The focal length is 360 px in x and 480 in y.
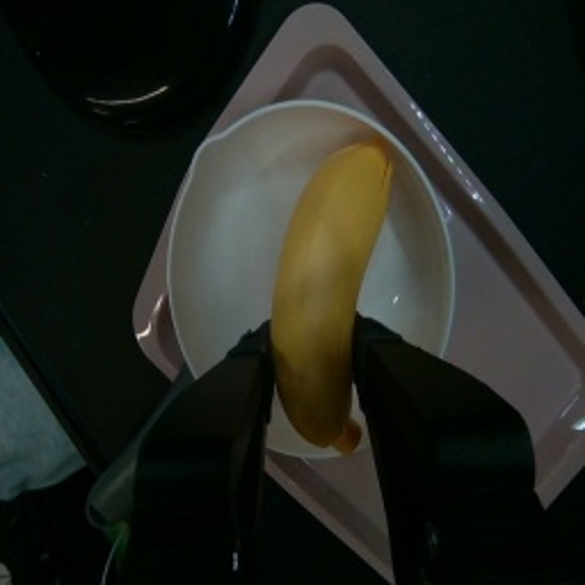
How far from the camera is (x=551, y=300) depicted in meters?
0.156

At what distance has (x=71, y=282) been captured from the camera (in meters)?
0.175

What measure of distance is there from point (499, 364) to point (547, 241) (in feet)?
0.155

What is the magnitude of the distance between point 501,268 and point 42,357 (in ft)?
0.745

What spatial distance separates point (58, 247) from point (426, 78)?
178 millimetres

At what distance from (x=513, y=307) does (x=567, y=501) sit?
87 mm

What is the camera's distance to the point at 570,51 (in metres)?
0.145

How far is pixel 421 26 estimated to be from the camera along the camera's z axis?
0.476ft

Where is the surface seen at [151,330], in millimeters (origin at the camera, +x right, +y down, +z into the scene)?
(-67, 14, 169)

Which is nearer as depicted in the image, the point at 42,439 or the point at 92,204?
the point at 92,204

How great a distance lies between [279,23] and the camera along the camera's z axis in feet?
0.478

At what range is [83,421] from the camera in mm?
190

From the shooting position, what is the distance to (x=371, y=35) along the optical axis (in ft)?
0.480

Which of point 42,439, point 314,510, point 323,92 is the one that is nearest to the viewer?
point 323,92

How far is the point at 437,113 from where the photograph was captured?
151mm

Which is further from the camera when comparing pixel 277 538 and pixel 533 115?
pixel 277 538

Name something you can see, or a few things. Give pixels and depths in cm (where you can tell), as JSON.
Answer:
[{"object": "small round pan", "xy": [211, 275]}, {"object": "pink tray", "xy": [492, 241], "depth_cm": 15.5}, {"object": "yellow banana", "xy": [332, 266]}]

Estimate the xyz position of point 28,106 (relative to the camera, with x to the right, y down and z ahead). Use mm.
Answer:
(-119, -62, 159)
